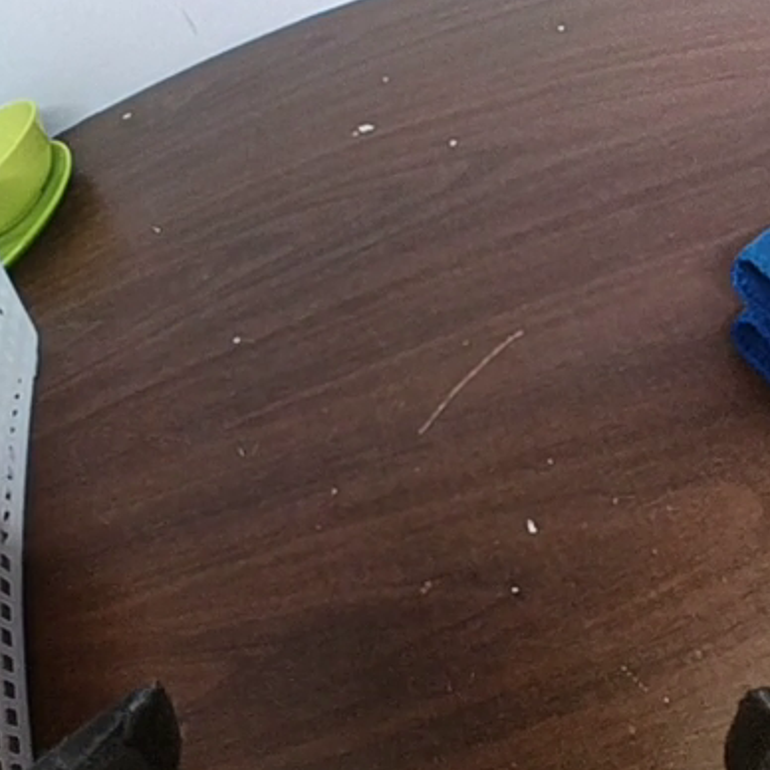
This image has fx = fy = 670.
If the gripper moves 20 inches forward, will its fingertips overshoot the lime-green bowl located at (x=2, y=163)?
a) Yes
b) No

a

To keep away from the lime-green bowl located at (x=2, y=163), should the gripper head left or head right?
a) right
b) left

a

